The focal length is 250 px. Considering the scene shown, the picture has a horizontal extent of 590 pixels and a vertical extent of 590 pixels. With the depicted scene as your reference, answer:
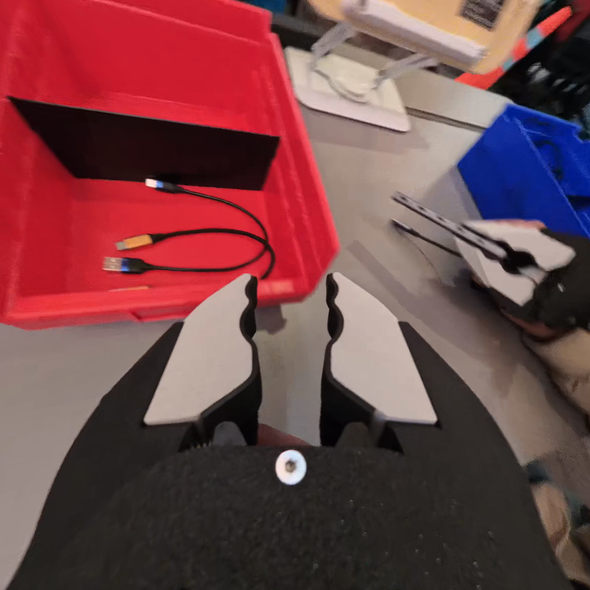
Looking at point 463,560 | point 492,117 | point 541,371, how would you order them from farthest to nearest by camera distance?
1. point 492,117
2. point 541,371
3. point 463,560

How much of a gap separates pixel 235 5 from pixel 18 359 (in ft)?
1.212

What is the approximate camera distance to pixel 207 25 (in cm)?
25.5

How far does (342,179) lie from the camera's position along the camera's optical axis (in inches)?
14.07

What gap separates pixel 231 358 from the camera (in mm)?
77

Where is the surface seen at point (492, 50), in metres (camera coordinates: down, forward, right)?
(-0.348, 0.352, 0.281)

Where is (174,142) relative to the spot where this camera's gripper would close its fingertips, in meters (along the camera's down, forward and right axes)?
(-0.126, 0.078, -0.106)

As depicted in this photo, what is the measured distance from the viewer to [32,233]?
173 mm

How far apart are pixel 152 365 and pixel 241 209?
237 mm

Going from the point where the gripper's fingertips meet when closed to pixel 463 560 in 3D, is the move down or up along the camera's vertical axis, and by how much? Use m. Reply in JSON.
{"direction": "down", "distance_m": 0.051}

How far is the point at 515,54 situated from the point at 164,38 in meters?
2.166

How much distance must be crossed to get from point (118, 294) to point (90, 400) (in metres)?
0.087

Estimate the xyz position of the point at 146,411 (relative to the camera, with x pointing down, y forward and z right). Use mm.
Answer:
(29, 63, -38)

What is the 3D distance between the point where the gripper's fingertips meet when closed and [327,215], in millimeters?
70

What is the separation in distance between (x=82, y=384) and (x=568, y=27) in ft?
11.069

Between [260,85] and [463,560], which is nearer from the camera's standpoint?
[463,560]

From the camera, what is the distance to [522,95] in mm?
2440

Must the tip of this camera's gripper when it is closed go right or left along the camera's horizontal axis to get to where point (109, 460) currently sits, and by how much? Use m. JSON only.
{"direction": "left", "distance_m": 0.039}

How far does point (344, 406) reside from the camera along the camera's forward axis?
0.228 ft

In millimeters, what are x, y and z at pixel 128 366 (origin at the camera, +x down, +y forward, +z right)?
(58, 200, -135)

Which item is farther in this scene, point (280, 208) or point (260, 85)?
point (260, 85)

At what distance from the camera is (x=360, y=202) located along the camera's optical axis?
353mm

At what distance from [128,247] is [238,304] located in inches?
7.27

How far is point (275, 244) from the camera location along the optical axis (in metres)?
0.274

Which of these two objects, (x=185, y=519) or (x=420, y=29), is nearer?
(x=185, y=519)

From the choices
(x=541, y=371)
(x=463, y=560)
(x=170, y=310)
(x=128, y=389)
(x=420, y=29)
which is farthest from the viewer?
(x=541, y=371)

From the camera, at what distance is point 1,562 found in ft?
0.483
